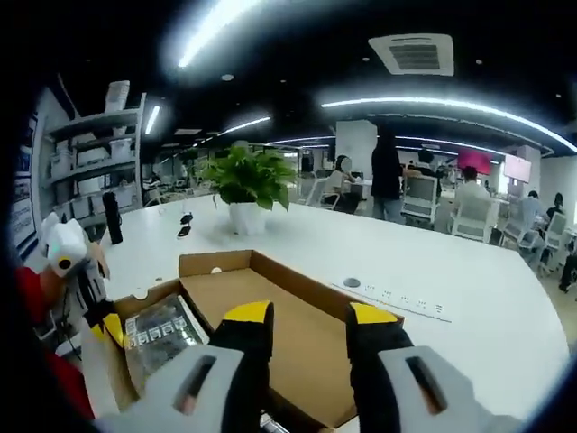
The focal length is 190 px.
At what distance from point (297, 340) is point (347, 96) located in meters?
3.967

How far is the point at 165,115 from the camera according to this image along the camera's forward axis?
3.035 meters

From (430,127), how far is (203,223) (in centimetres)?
527.8

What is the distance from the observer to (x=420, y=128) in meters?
3.801

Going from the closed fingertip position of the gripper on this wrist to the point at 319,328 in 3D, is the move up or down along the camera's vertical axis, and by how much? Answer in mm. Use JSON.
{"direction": "down", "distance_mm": 86}

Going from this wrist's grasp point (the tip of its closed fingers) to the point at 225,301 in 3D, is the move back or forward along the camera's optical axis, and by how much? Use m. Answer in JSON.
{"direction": "forward", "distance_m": 0.104}

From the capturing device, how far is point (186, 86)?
218.4cm

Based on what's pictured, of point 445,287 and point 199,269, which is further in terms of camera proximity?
point 445,287

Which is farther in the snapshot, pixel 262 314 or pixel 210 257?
pixel 210 257

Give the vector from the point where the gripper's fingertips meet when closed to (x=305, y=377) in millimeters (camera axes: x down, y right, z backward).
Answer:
(87, -10, -1)

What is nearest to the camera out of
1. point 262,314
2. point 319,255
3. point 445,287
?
point 262,314

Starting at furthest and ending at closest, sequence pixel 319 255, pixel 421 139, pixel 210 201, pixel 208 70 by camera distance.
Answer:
pixel 421 139, pixel 208 70, pixel 210 201, pixel 319 255

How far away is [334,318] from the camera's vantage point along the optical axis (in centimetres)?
24.7

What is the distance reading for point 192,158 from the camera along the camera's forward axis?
4.984 metres

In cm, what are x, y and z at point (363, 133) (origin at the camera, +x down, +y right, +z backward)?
(-215.2, 149.4, -422.4)

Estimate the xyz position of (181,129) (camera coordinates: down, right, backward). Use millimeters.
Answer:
(-2606, -3497, -4155)

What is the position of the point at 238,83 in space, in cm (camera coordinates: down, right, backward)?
(-238.0, -113.4, -252.7)

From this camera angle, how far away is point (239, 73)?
220.3 cm

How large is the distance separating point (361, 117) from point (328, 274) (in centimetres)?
484.1

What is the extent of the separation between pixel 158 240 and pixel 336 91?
3621 millimetres

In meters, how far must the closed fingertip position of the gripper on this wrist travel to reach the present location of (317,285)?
0.156

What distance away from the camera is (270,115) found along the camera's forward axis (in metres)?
4.277

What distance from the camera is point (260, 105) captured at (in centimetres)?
359.8

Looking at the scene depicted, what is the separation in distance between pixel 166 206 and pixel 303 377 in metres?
1.547

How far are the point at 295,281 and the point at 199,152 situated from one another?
20.212 feet

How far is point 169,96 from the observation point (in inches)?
91.77

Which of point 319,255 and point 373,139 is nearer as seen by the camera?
point 319,255
